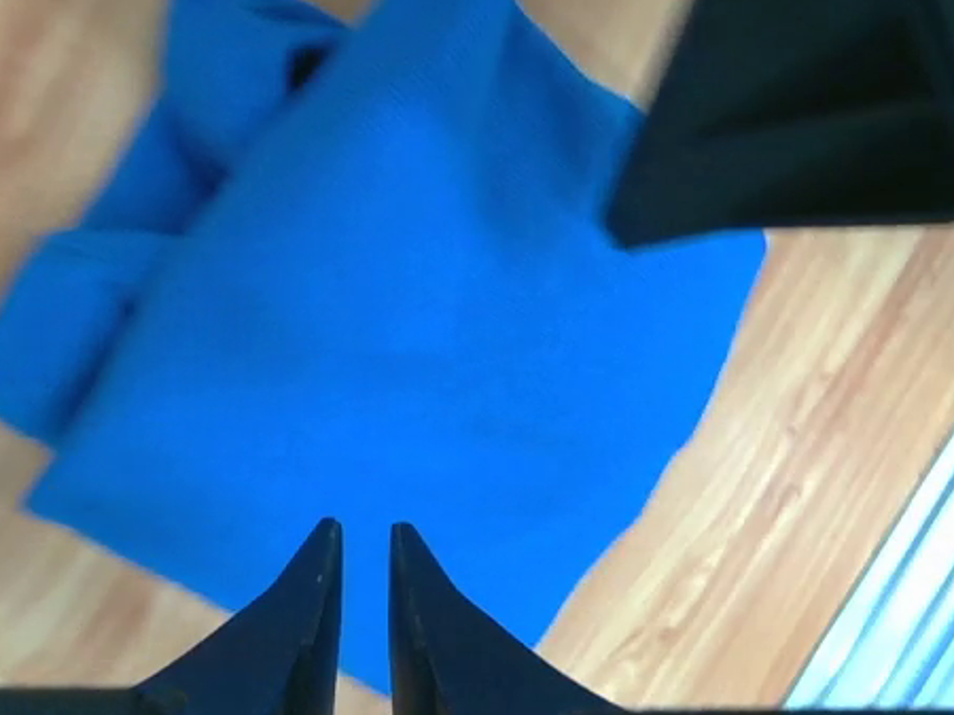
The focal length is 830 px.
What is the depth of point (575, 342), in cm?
22.6
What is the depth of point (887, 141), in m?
0.142
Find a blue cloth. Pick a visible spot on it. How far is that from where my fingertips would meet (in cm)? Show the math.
Where the fingertips would meet: pixel (362, 542), depth ≈ 14.9 cm
Blue cloth: pixel (342, 295), depth ≈ 19.5 cm
Forward = object depth - fingertip depth = 19.5 - 14.9 = 4.6 cm
Right of the fingertips ≈ -0.5 cm
Down from the fingertips ≈ -5.2 cm
Straight-line distance = √(forward² + right² + down²) = √(4.6² + (-0.5)² + (-5.2)²) = 7.0 cm
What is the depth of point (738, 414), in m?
0.310
